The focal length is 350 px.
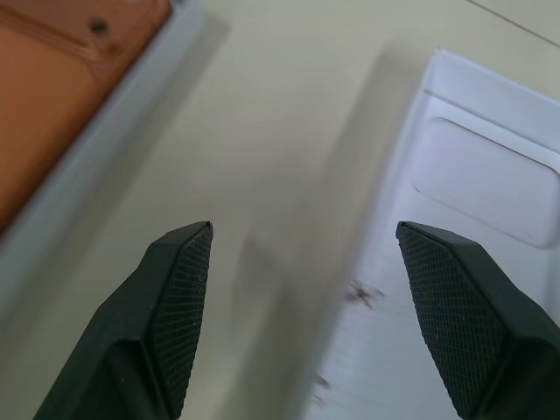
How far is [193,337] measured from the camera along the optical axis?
7.9 cm

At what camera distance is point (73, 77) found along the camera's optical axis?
12.6 centimetres

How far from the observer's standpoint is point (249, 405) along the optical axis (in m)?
0.118

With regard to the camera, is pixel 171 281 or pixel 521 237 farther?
pixel 521 237

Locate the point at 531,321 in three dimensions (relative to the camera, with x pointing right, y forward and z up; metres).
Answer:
(0.044, 0.058, -0.019)

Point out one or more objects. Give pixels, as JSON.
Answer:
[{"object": "white insert", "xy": [491, 185]}]

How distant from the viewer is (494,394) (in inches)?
2.43

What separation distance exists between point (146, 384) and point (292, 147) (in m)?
0.116

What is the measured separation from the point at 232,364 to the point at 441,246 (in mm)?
83

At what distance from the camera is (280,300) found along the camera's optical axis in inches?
5.16

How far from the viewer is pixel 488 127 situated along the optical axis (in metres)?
0.177

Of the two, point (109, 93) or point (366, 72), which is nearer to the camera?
point (109, 93)

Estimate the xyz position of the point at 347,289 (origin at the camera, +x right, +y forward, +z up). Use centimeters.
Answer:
(2.8, 13.4, -3.1)

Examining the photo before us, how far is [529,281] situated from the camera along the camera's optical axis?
15.2cm

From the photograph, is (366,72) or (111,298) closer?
(111,298)

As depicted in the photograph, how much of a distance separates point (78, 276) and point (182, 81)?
0.094 m

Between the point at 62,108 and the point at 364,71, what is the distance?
0.454 ft

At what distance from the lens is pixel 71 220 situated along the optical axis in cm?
12.7
